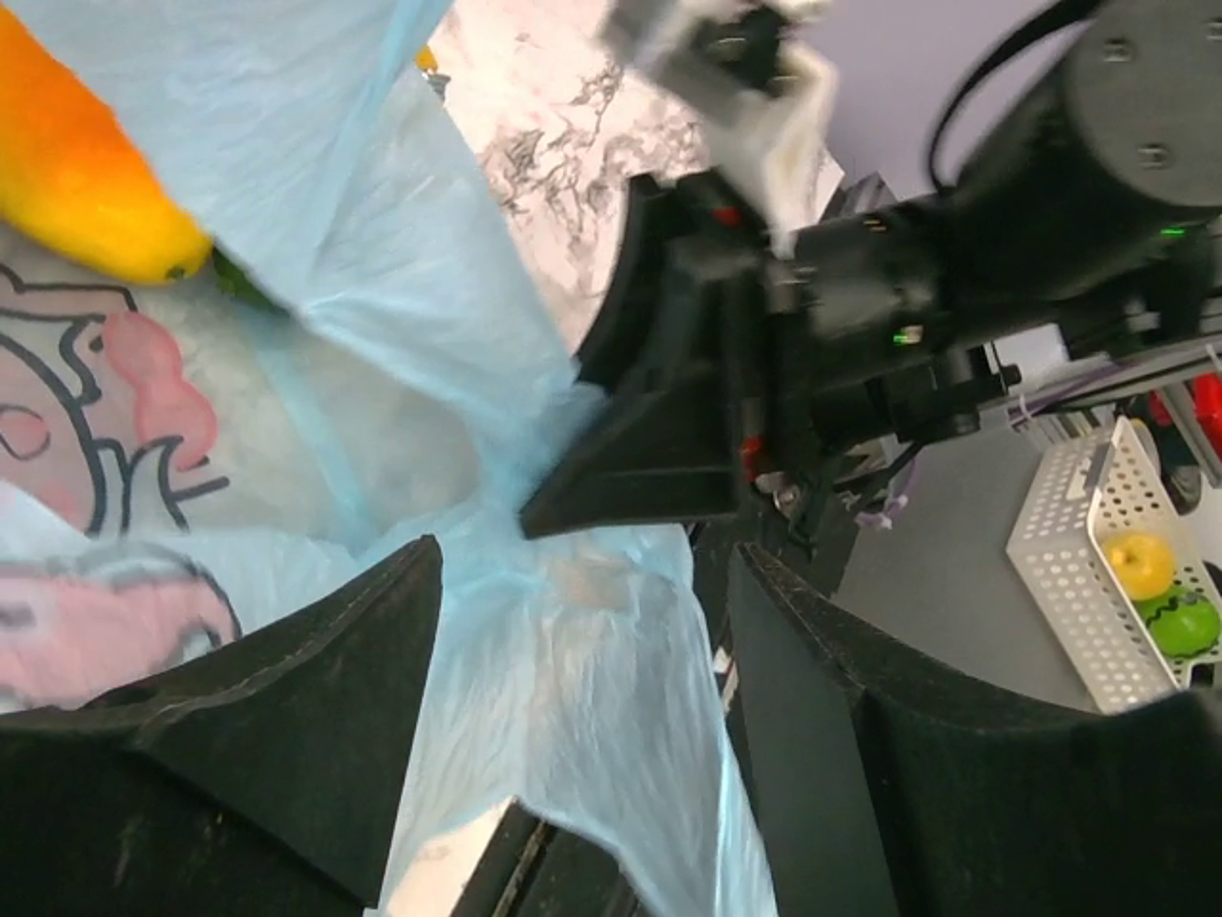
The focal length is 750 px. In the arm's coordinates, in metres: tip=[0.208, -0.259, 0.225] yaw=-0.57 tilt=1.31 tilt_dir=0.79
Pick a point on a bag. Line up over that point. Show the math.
Bag: at (392, 415)
Spot straight below the gripper: (294, 658)
Offset right in the image ≈ 0.027 m
Offset up in the image ≈ 0.115 m
Image right, in the arm's axes = (cos(yaw), sin(yaw)) = (cos(-0.57), sin(-0.57)) = (0.842, -0.540)
Image up, in the arm's axes = (-sin(yaw), cos(yaw)) = (0.540, 0.842)
Move = offset right × image right + offset up × image up = 0.027 × (0.842, -0.540) + 0.115 × (0.540, 0.842) = (0.085, 0.082) m
Goal = tip + move = (0.208, -0.259) + (0.085, 0.082) = (0.293, -0.177) m
Distance to move = √(0.085² + 0.082²) = 0.118 m
Lined up before moving (within 0.02 m)? 0.118 ≥ 0.02, so no
